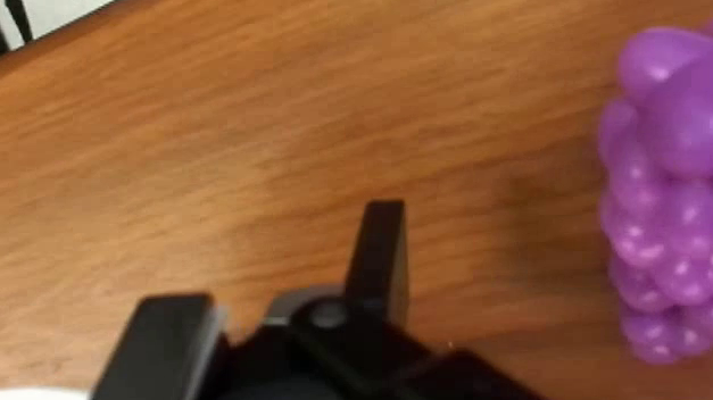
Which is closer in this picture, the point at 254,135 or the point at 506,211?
the point at 506,211

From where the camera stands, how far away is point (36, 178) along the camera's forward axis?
10.20 inches

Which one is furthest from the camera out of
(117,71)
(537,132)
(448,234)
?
(117,71)

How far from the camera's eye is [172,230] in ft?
0.785

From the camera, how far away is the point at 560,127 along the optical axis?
0.561 feet

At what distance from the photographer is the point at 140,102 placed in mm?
228

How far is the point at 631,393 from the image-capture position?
0.184 meters

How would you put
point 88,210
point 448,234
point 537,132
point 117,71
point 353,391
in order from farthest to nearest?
point 88,210, point 117,71, point 448,234, point 537,132, point 353,391

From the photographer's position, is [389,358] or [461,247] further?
[461,247]

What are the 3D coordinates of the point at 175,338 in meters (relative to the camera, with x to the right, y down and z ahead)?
(-0.022, 0.017, 0.112)

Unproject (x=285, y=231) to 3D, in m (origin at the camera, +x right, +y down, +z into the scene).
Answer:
(-0.017, 0.008, 0.219)

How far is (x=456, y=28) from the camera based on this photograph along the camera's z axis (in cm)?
17.5

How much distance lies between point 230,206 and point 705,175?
134 millimetres

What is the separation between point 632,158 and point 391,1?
0.070 m

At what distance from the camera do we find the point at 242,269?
231mm

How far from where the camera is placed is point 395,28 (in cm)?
18.3

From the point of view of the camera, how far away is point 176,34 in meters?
0.214

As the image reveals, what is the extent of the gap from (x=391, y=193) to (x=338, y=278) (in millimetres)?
30

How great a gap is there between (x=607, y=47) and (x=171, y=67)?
112mm

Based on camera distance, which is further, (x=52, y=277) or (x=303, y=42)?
(x=52, y=277)

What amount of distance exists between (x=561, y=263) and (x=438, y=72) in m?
0.050

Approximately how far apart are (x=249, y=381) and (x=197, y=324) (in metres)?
0.010

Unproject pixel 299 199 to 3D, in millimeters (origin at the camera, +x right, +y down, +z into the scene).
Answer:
(-14, 0, 213)
